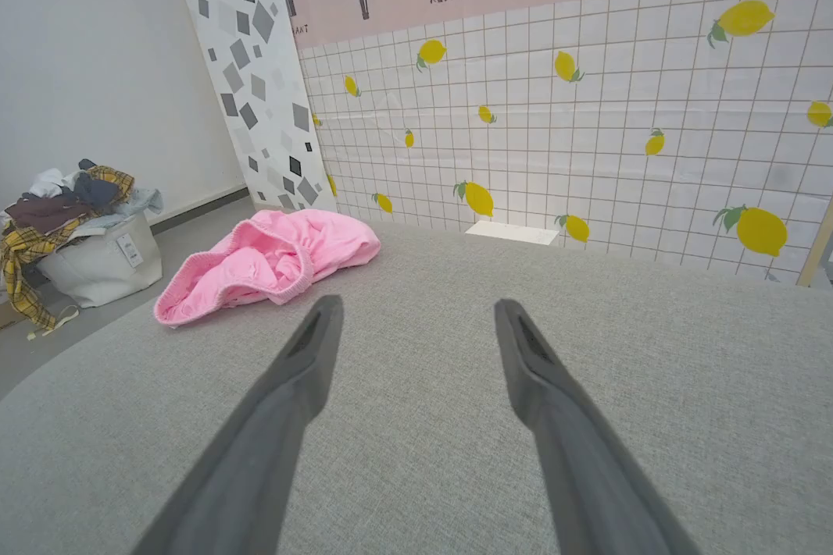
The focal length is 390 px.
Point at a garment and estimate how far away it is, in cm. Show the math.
Location: (273, 262)
Endpoints: (155, 315), (353, 218)
Size in the image = sqrt((353 - 155)^2 + (315 - 218)^2) = 220 px
Physical size: about 23.2 cm
Depth = focal length * physical size / size in the image = 390 * 23.2 / 220 = 41.1 cm
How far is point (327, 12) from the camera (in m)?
1.001
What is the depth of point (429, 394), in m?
0.265
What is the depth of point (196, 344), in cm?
36.8
